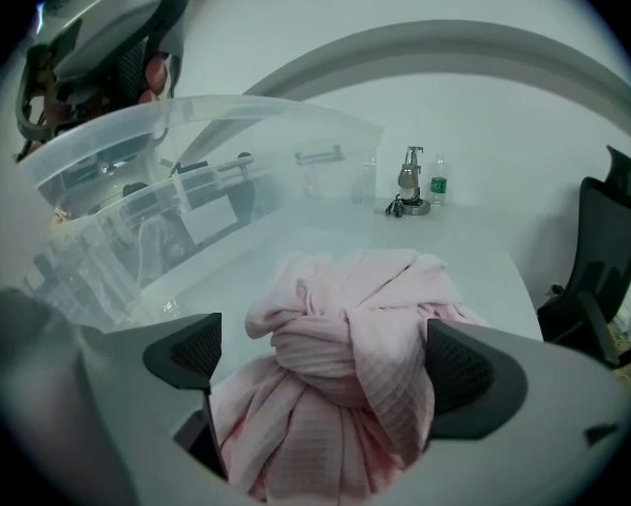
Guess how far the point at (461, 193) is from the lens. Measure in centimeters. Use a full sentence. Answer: The camera is separated from the point at (461, 193) by 50.6 cm.
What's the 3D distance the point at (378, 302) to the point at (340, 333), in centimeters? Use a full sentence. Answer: A straight line from the point at (378, 302) to the point at (340, 333) would be 3.2 cm long.
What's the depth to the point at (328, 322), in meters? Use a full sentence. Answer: The camera is separated from the point at (328, 322) by 0.091 m.
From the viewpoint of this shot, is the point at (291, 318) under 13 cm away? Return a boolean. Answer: True
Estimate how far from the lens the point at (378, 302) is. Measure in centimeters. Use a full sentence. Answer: Seen from the camera, the point at (378, 302) lies at a depth of 9.7 cm.
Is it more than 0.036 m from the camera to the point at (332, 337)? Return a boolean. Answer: True
